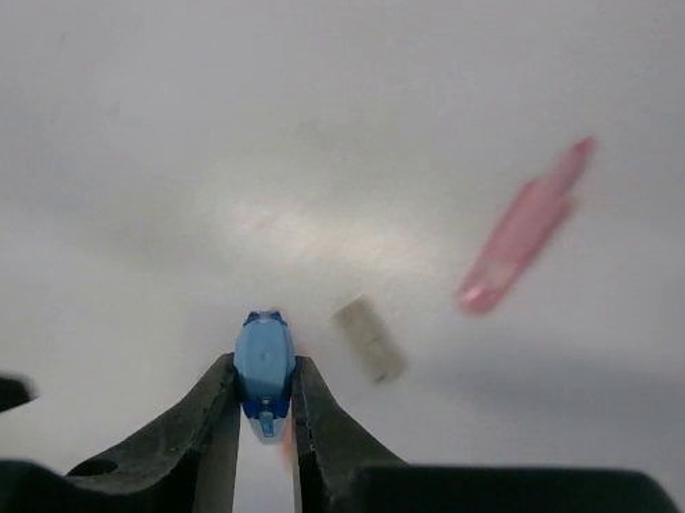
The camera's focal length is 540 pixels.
Find a grey eraser and give the pixel.
[369, 338]
Where in the image can you see a blue marker?
[264, 359]
